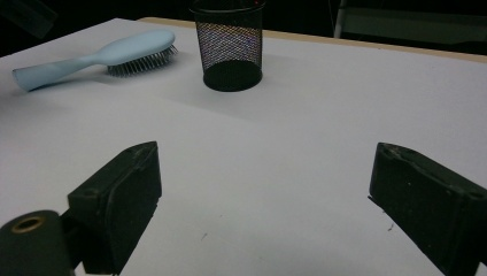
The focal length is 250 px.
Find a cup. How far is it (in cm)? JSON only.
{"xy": [227, 20], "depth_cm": 26.5}
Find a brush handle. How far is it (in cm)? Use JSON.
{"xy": [36, 76], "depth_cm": 34.6}
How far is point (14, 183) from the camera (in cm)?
22.4
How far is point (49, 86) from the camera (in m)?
0.362
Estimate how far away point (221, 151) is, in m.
0.243
